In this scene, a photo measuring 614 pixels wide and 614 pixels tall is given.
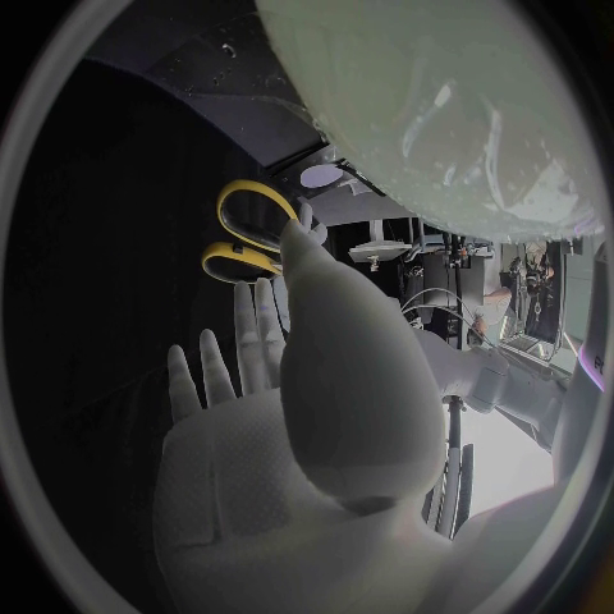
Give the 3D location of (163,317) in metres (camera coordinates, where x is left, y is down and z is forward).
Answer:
(0.363, 0.025, 0.363)

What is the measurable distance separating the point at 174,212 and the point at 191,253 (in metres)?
0.110

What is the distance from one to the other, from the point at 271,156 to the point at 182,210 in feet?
1.098

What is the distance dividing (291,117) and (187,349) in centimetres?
51.4

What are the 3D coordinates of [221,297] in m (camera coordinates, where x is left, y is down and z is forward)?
(0.286, -0.025, 0.576)

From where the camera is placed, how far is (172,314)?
1.279ft

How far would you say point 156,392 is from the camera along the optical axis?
33.2 centimetres

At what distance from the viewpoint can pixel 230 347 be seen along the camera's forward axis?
619 millimetres

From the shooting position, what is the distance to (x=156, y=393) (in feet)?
1.085

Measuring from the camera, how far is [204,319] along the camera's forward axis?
500mm

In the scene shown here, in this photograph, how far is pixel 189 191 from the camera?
16.15 inches

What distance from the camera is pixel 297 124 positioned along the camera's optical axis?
0.187m

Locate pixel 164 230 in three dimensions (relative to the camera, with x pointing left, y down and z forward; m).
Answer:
(0.362, -0.158, 0.351)

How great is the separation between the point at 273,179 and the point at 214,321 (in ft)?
1.384

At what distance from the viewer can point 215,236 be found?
0.530m

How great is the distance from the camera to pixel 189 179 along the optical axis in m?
0.404
